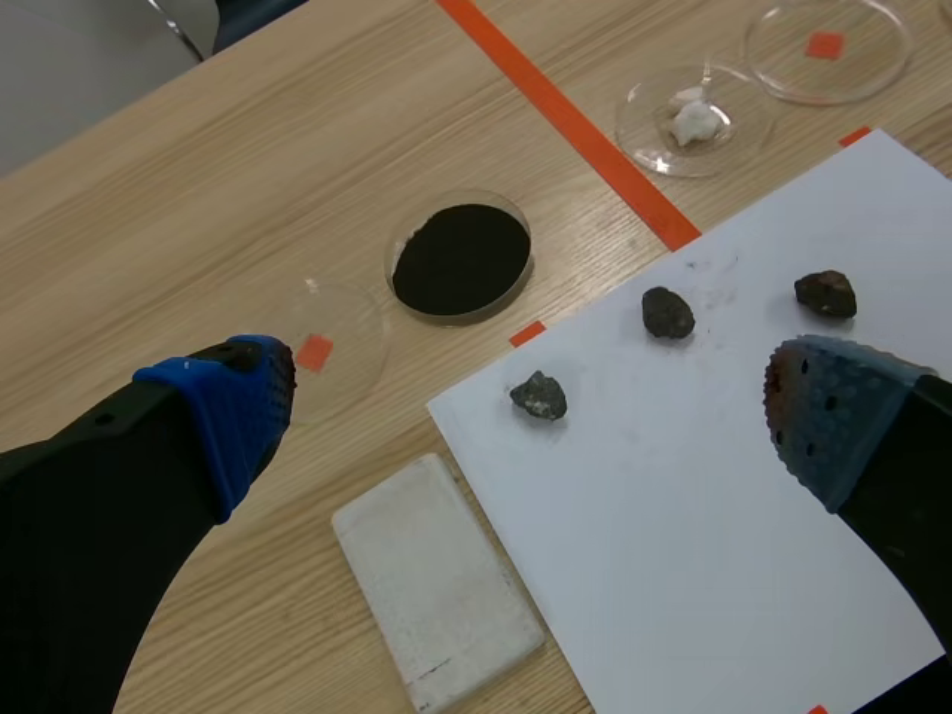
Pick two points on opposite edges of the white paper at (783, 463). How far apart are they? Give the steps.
Real size ≈ 21.1 cm
Edge pixels: (662, 261), (910, 674)
Size in the image = √((910 - 662)² + (674 - 261)²) = 482 px
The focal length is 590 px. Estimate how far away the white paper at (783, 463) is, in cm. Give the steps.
Depth = focal length · real size / size in the image = 590 · 21.1 / 482 = 25.8 cm
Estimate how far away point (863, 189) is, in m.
0.313
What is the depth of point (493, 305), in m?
0.328
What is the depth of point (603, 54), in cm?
39.7
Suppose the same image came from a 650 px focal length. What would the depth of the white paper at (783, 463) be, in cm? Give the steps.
Depth = focal length · real size / size in the image = 650 · 21.1 / 482 = 28.5 cm
